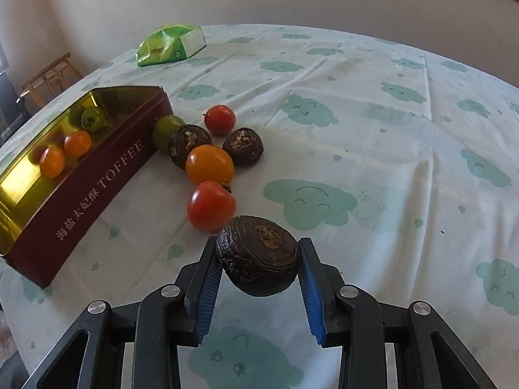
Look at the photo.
Counting pixel columns from the left edge, does the green tomato at pixel (167, 124) sit in a lower-numbered column than the dark wrinkled fruit at pixel (258, 254)?
yes

Putting the green tomato at pixel (167, 124) into the spot the dark wrinkled fruit at pixel (258, 254) currently occupies means moving it which way in the image, left or right?
right

